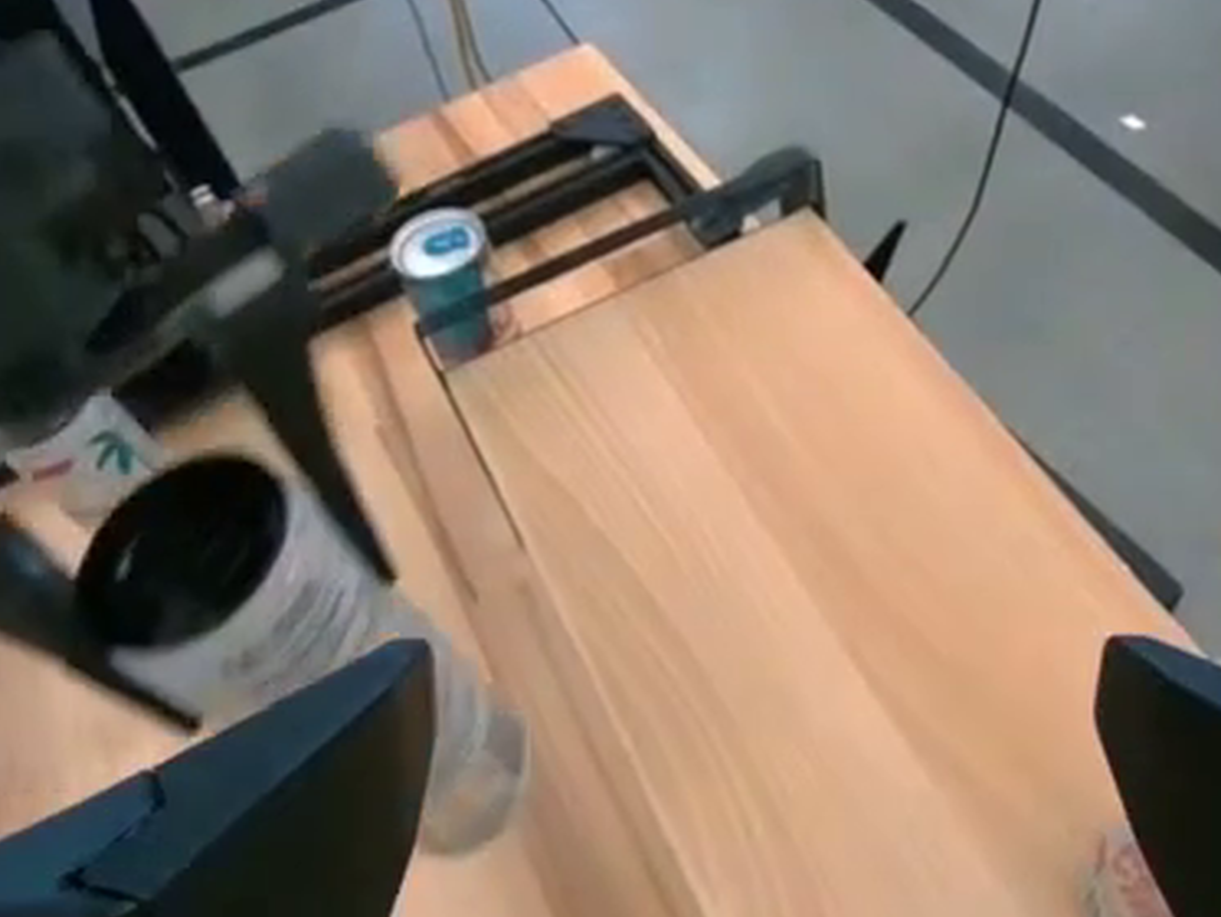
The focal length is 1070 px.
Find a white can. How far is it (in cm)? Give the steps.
Pixel: (103, 453)
Opposite edges: (57, 486), (133, 419)
Apparent span = √((133 − 57)² + (486 − 419)²) = 101 px
True span ≈ 4.8 cm
Distance from the camera = focal length × true span / apparent span = 1070 × 4.8 / 101 = 50.9 cm
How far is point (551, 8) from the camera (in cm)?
242.3
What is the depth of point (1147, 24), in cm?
211.4
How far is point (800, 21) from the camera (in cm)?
227.3
